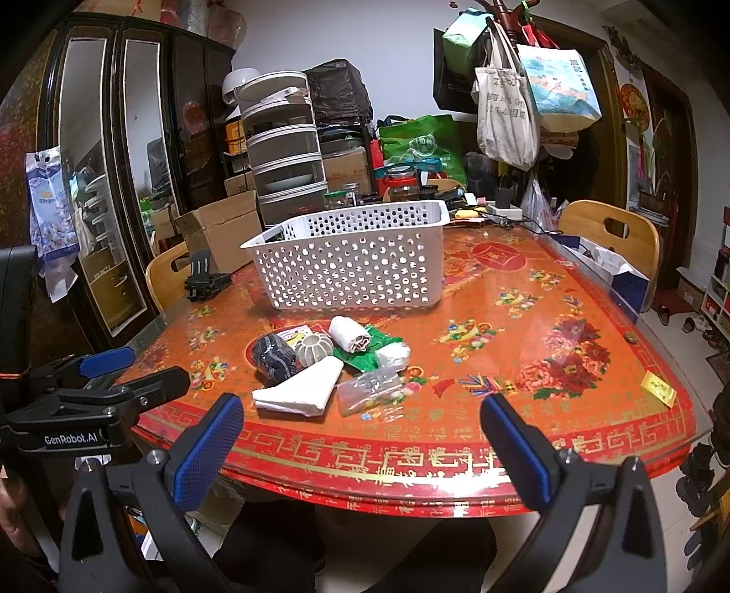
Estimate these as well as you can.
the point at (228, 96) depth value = 1028 millimetres
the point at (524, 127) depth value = 680 millimetres
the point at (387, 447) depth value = 215 millimetres
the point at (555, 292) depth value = 370 millimetres
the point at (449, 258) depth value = 541 millimetres
